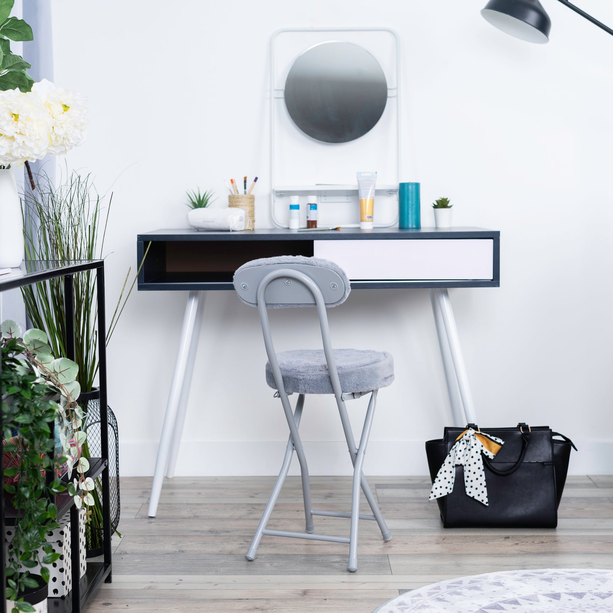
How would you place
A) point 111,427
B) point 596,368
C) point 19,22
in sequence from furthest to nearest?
point 596,368 > point 111,427 > point 19,22

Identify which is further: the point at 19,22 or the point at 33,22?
the point at 33,22

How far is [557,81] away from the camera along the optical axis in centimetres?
243

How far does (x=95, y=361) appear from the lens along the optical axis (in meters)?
1.72

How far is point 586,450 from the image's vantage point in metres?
2.53

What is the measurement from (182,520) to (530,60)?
6.64ft

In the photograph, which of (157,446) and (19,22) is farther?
(157,446)

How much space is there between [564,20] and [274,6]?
1059 mm

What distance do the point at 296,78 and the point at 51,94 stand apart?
127cm

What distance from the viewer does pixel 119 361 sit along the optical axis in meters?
2.55

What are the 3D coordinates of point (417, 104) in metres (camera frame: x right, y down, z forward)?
(0.41, -0.75, 2.46)

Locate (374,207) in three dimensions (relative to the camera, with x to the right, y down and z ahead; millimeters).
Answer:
(258, -377, 2502)

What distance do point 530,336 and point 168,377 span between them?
4.60 feet

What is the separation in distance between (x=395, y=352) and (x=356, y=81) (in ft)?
3.38

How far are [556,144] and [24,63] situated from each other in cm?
184

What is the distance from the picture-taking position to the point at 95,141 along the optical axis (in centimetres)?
246

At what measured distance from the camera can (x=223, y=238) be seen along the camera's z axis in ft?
6.86

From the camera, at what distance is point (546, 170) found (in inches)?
96.9

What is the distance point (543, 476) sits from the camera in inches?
78.3

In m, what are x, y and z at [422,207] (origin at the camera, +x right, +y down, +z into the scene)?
(0.44, -0.37, 2.48)

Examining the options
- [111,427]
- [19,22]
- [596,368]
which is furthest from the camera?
[596,368]

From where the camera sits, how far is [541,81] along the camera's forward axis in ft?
7.97
